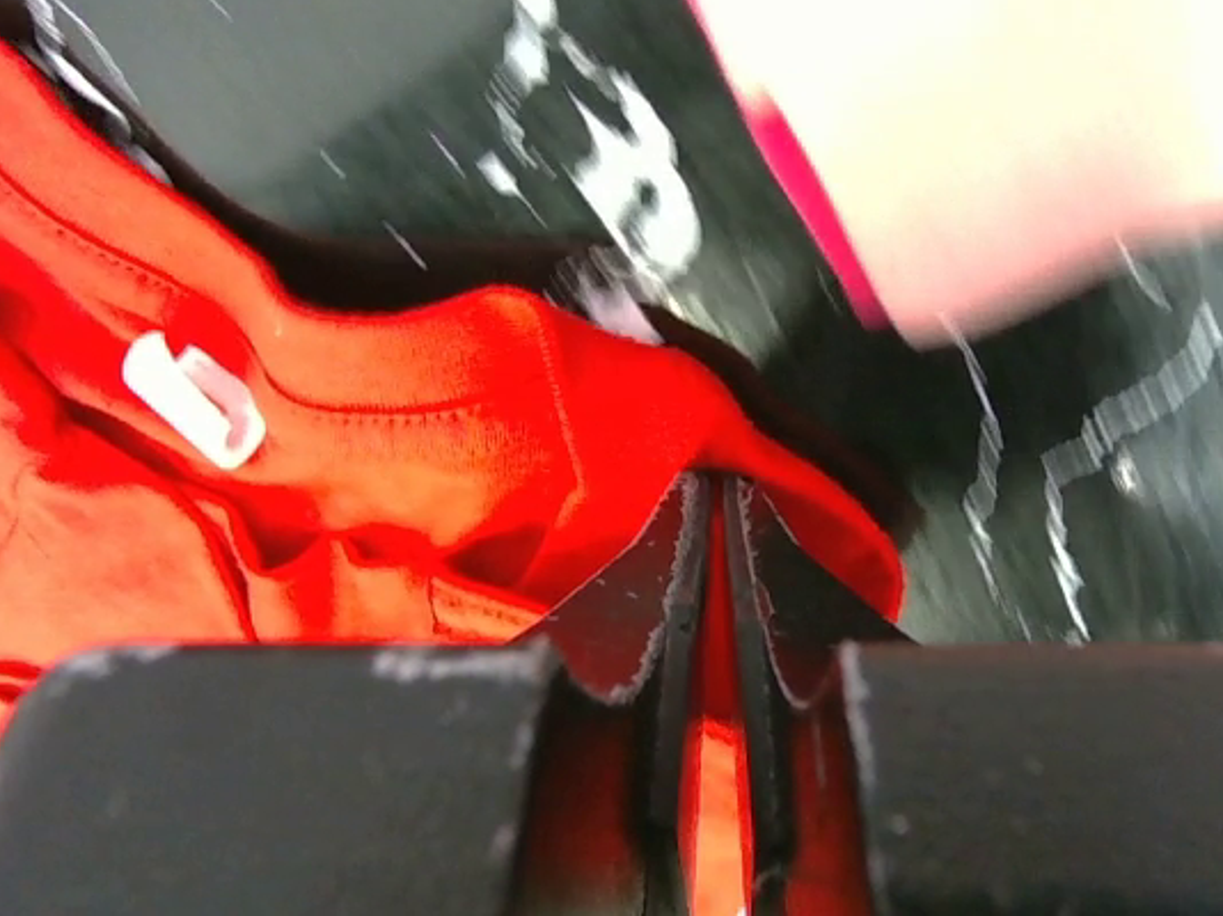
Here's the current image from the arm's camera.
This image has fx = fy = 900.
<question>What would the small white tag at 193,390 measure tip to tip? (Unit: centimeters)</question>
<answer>2.9 centimeters</answer>
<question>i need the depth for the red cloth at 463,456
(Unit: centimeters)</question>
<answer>14.3 centimeters</answer>
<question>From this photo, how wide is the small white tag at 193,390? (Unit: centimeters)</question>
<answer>1.3 centimeters</answer>
